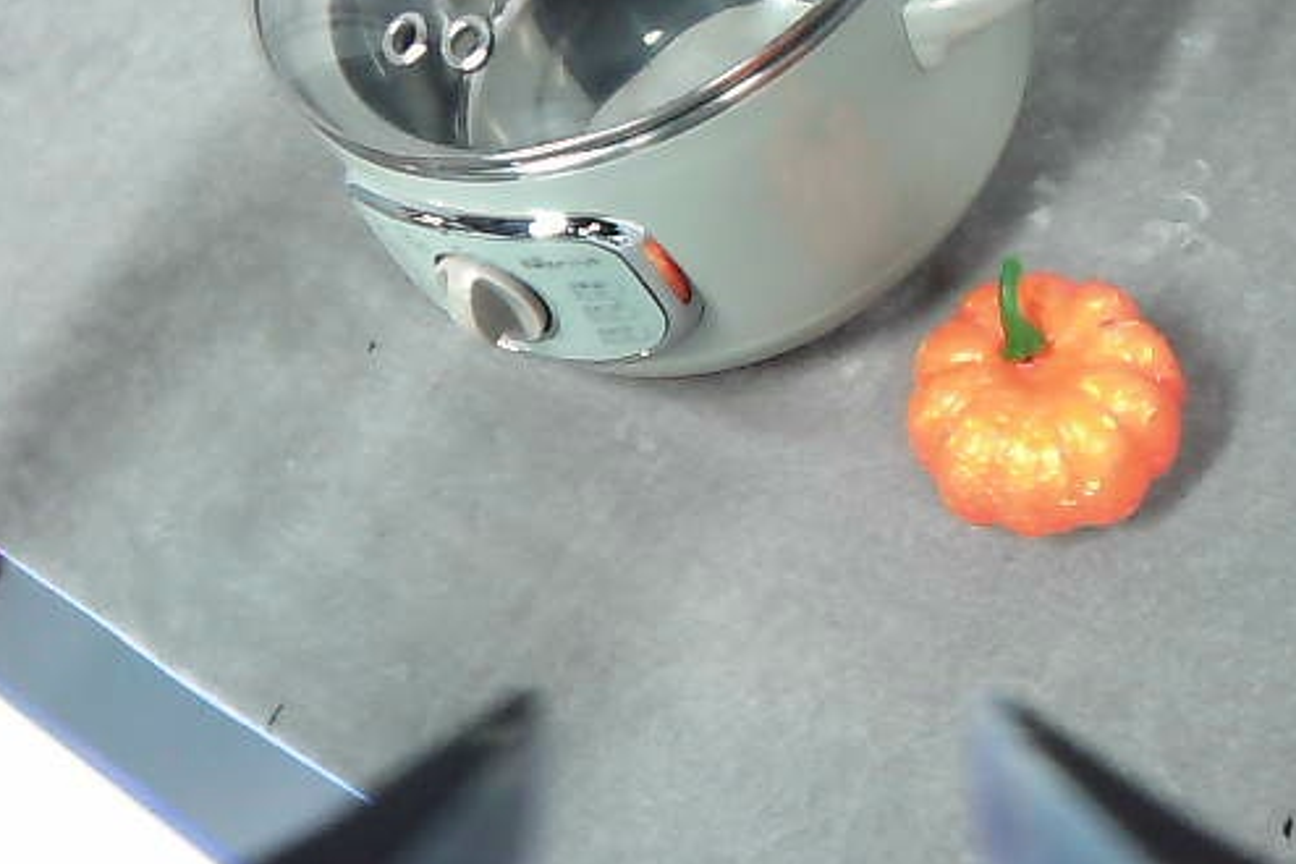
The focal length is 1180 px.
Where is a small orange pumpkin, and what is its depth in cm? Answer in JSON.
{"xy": [1045, 404], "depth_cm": 34.1}
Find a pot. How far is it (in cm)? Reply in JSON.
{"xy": [650, 113], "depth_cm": 31.4}
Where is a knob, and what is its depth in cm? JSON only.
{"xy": [488, 299], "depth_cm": 37.4}
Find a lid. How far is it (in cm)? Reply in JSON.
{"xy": [459, 17], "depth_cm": 46.9}
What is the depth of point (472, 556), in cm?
44.6
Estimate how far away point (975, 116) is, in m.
0.379
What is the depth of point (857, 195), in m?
0.363
